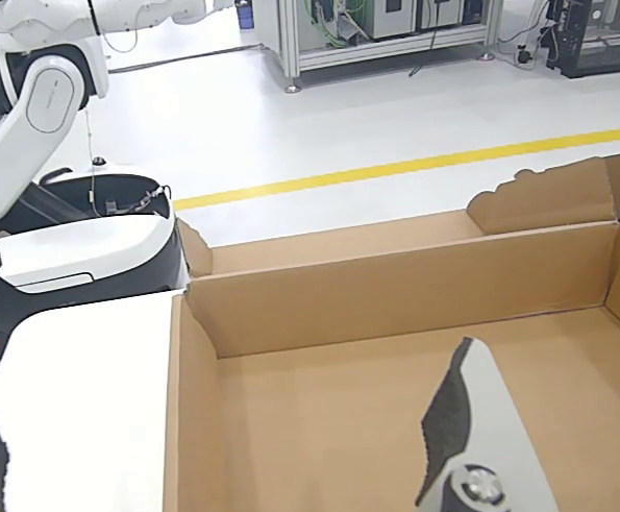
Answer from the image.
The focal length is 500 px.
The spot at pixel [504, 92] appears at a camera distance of nine feet.
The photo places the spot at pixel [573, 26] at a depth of ten feet.
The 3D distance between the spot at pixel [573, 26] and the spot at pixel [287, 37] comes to five feet.
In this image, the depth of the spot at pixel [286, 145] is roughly eight feet.
